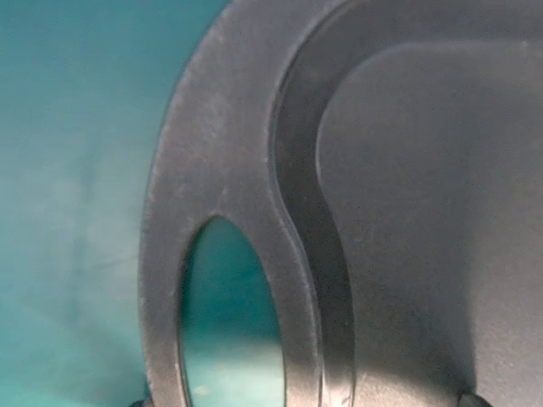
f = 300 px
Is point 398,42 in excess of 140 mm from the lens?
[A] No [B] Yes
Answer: [A] No
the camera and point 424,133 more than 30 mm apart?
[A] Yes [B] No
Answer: [A] Yes
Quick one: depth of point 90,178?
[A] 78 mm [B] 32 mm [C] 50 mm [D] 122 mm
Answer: [A] 78 mm
